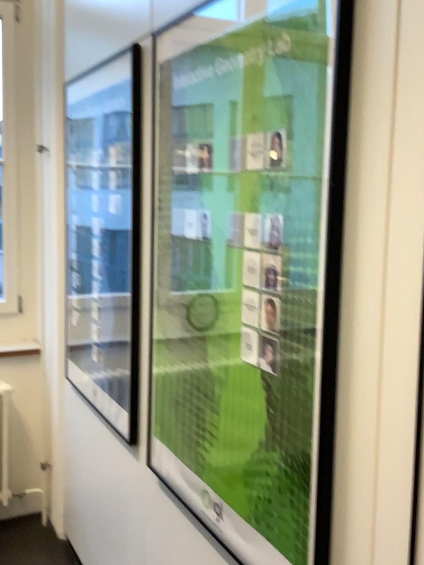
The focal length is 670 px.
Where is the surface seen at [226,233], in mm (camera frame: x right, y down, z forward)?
(33, -113, 1539)

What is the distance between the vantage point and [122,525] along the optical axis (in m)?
2.38

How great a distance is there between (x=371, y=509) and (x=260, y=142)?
74 centimetres

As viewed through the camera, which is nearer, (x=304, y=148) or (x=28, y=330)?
(x=304, y=148)

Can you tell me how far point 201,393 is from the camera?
1704 millimetres

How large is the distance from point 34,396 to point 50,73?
1645mm

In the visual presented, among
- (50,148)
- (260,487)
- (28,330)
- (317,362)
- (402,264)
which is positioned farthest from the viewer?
(28,330)

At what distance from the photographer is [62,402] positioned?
310 centimetres

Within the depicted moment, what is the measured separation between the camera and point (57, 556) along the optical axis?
3125mm

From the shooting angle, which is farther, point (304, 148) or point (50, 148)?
point (50, 148)

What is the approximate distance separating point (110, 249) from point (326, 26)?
137cm

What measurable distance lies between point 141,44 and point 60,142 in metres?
0.88

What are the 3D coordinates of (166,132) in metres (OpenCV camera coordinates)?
(-0.12, -0.41, 1.84)

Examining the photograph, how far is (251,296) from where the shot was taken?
1.43m

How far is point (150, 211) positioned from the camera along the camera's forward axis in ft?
6.28

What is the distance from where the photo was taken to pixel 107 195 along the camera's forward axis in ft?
7.84

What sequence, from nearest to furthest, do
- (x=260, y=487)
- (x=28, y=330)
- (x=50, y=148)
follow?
(x=260, y=487)
(x=50, y=148)
(x=28, y=330)

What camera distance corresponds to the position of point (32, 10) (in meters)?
3.31

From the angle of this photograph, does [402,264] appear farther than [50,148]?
No

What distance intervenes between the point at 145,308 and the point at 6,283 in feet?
6.18

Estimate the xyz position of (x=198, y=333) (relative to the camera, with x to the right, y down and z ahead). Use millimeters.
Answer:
(-35, 129, 1709)

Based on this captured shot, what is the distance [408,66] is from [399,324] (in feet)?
1.31

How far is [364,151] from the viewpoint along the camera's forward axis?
1.13 meters
